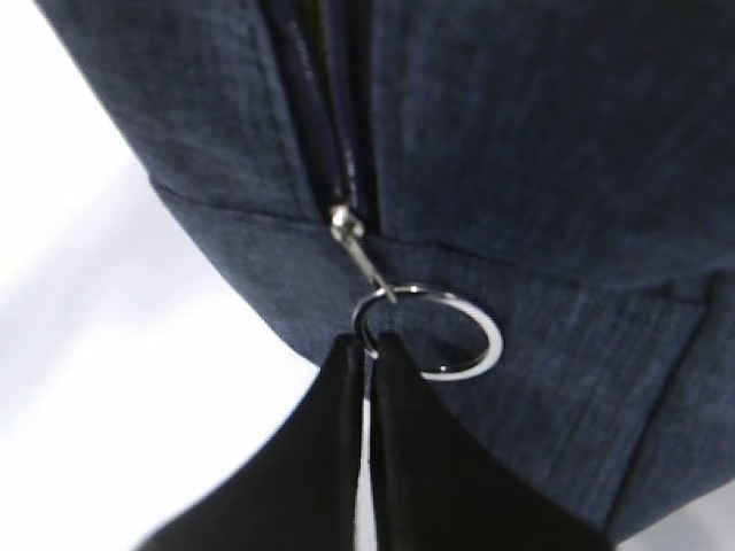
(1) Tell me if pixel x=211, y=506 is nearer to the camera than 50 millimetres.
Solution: no
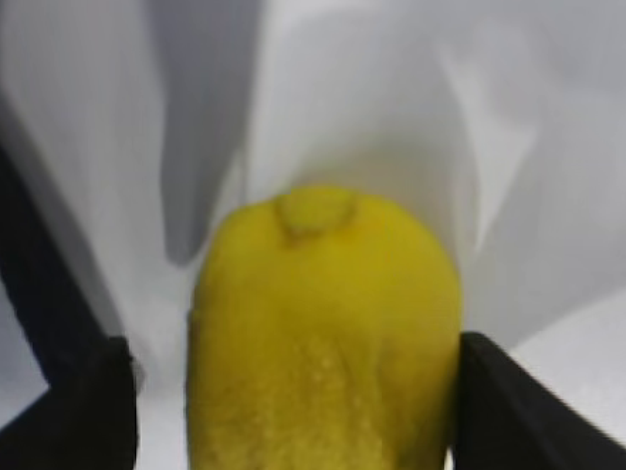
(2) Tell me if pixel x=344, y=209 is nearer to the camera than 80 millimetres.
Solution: no
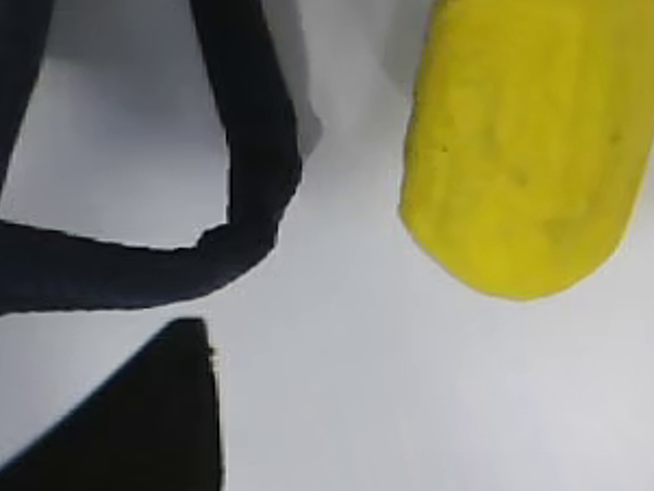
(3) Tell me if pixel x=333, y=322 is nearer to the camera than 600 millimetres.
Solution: yes
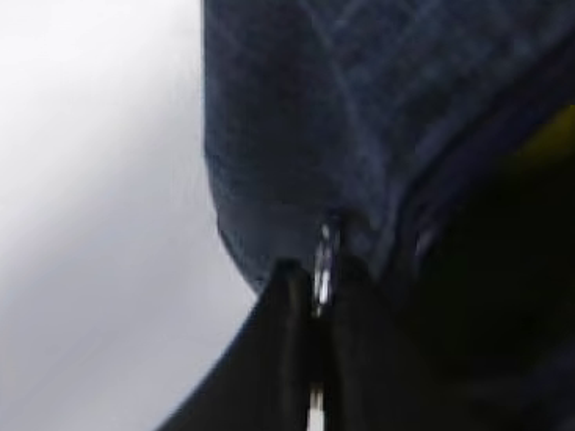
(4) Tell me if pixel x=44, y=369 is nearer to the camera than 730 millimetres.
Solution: yes
